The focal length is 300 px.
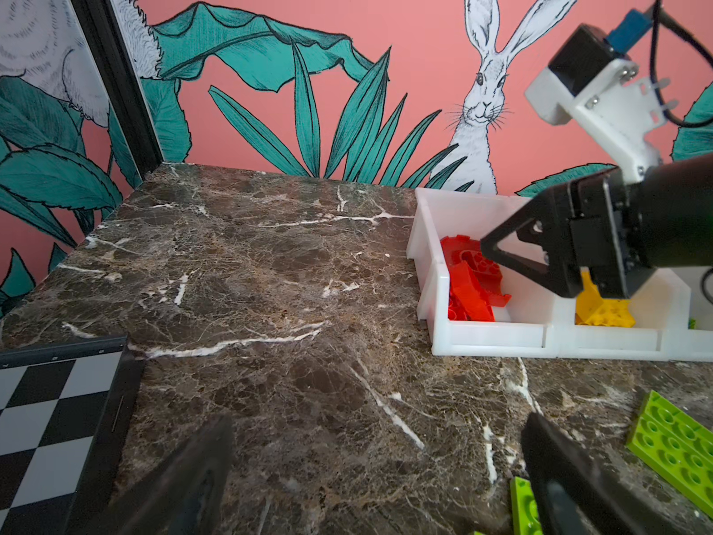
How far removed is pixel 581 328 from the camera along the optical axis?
10.70 inches

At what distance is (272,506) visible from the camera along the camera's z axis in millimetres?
207

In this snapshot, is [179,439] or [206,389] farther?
[206,389]

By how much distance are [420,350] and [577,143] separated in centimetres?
47.5

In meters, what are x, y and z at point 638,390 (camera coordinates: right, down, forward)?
(0.281, 0.114, 0.285)

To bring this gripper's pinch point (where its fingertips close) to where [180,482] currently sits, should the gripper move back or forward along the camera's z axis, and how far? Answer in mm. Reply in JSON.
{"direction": "back", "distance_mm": 21}

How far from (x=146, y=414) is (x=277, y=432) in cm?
9.9

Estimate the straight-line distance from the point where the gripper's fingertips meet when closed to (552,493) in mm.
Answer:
52

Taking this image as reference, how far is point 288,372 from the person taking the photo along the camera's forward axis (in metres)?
0.27

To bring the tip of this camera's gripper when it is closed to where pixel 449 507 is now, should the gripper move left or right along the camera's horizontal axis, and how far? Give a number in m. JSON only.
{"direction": "right", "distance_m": 0.061}

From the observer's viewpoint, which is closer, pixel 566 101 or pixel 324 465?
pixel 566 101

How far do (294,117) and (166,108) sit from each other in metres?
0.20

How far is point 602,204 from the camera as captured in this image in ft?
0.51

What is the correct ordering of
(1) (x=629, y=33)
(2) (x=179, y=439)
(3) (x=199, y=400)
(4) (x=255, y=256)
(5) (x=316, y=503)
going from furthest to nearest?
(4) (x=255, y=256) → (3) (x=199, y=400) → (2) (x=179, y=439) → (5) (x=316, y=503) → (1) (x=629, y=33)

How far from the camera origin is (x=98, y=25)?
38.9 cm

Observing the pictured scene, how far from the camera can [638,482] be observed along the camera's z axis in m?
0.23

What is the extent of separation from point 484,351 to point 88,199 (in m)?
0.53

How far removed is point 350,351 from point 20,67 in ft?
1.44

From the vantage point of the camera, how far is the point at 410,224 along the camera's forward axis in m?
0.44

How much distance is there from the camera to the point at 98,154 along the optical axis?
0.43 m

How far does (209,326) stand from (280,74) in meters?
0.35

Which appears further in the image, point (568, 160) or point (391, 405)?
point (568, 160)

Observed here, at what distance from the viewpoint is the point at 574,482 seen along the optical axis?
7.0cm

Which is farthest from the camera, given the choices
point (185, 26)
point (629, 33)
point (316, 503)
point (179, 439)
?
point (185, 26)

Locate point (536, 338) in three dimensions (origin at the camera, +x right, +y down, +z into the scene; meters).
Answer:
(0.166, 0.061, 0.269)

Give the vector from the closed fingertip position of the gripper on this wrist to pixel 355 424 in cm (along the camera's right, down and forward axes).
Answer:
(-0.5, 7.0, 15.0)

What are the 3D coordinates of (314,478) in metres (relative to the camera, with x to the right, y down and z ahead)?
(-0.029, 0.139, 0.219)
